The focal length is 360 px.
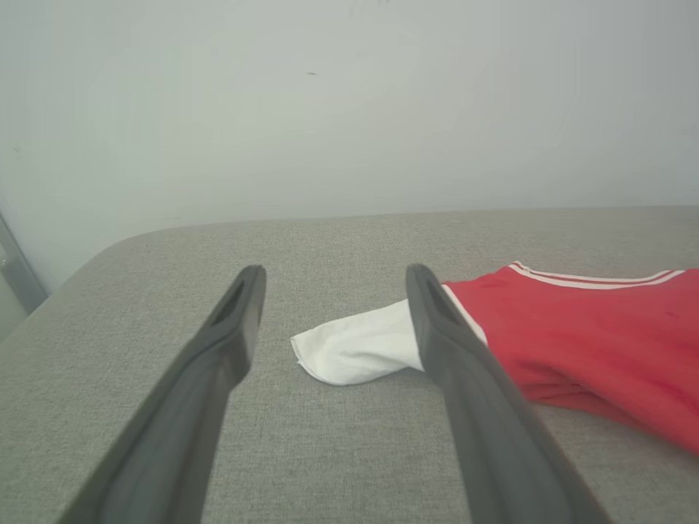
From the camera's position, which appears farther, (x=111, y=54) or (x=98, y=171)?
(x=98, y=171)

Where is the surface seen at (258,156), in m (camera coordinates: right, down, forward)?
(-0.147, -0.173, 0.577)

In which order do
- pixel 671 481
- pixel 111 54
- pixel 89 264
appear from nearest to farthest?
pixel 671 481 → pixel 89 264 → pixel 111 54

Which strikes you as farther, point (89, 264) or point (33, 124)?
point (33, 124)

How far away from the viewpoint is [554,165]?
59.7 centimetres

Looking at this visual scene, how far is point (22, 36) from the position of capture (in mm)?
476

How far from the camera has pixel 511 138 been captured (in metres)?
0.571

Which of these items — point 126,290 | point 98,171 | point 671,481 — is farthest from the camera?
point 98,171

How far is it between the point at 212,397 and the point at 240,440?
0.164 m

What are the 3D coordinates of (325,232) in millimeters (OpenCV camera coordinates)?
(-28, -35, 422)

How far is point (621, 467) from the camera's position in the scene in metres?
0.188

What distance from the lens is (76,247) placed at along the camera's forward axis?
2.171 ft

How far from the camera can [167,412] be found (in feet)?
0.210

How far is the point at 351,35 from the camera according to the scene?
19.34 inches

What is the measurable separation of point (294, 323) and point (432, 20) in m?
0.463

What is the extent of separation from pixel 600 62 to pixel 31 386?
2.532 ft

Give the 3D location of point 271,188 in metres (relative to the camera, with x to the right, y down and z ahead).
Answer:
(-0.132, -0.125, 0.606)

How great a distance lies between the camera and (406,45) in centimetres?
49.9

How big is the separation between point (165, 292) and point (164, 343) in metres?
0.073

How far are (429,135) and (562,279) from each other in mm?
339

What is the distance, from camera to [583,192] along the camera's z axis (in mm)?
623

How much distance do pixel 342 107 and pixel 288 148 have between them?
0.351 feet

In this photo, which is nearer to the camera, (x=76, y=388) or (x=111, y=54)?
(x=76, y=388)
